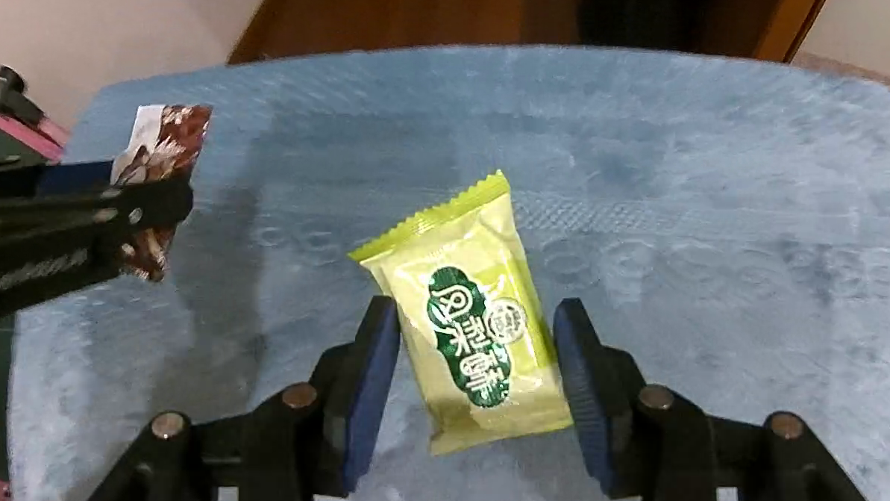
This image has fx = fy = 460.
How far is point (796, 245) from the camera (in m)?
0.185
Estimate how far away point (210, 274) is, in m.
0.215
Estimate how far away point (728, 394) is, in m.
0.163
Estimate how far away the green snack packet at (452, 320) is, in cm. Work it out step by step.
True span ≈ 3.7 cm
Endpoints: (403, 334), (537, 297)
Span in the image = √((537 - 403)² + (334 - 297)²) = 139 px
Depth = focal length × true span / span in the image = 460 × 3.7 / 139 = 12.2 cm
